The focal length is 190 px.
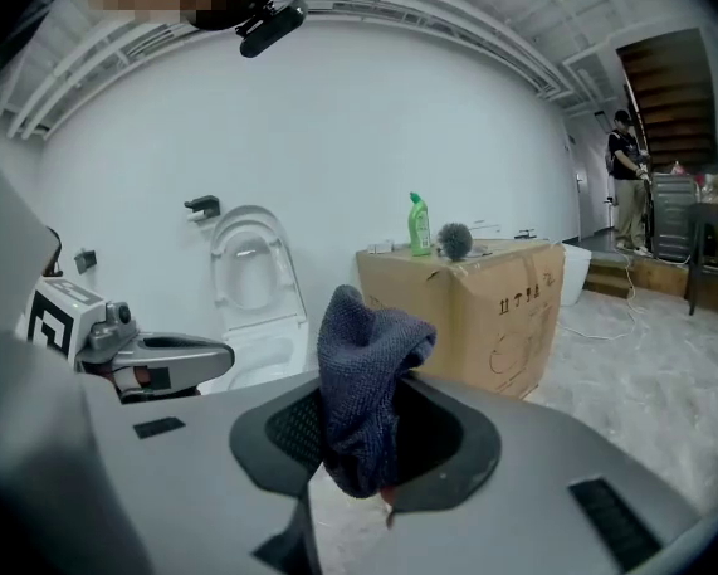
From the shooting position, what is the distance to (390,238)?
110.8 cm

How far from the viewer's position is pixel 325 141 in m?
0.895

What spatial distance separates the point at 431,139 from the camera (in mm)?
1024

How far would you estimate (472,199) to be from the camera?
1189 mm

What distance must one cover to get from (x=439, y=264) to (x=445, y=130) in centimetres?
134.3

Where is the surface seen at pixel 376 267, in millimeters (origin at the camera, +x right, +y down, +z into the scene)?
(71, -81, 755)

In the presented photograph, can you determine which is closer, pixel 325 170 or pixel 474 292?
pixel 474 292

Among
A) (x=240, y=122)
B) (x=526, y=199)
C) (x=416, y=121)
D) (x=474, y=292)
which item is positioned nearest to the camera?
(x=474, y=292)

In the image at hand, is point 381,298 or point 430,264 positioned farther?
point 381,298

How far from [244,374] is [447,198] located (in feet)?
4.847

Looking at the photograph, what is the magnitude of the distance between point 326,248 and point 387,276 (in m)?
0.511

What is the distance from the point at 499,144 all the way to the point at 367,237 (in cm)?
152.4

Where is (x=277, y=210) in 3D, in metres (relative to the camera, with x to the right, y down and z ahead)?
(-0.441, -0.405, 0.928)

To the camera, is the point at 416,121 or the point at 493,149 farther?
the point at 493,149

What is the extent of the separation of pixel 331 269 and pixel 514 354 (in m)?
0.923

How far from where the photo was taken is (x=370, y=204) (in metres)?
1.034

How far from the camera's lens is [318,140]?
88.5 centimetres

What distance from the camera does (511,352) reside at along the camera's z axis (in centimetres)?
42.3

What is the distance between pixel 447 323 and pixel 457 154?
135.8cm

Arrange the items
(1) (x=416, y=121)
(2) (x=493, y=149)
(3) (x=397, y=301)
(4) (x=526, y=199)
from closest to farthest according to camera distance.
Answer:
(3) (x=397, y=301) < (1) (x=416, y=121) < (2) (x=493, y=149) < (4) (x=526, y=199)

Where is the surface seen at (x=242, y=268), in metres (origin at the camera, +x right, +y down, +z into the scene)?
(-0.514, -0.078, 0.761)

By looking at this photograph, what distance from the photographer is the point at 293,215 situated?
95.4 centimetres

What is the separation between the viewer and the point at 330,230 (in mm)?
1018
